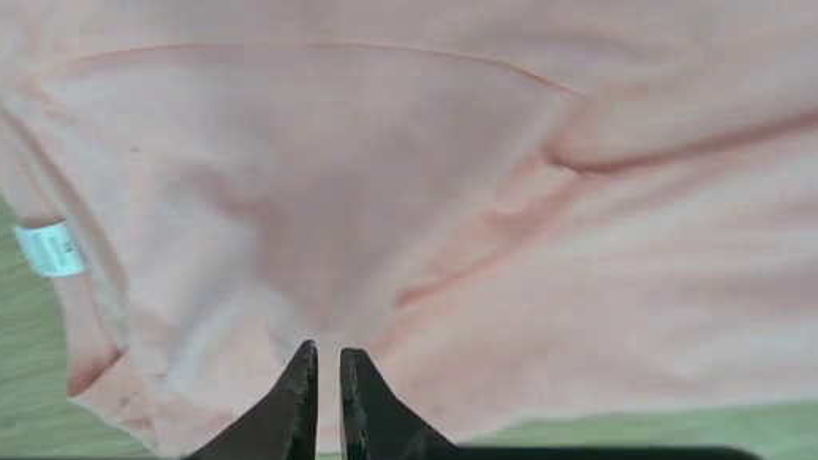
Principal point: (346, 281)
Operator: how far away is the small white tag from the gripper's fingertips in x, y and z? use inches and camera axes x right, y down, z forward, measuring from the fingertips.
Robot: (-5.2, -1.3, 5.3)
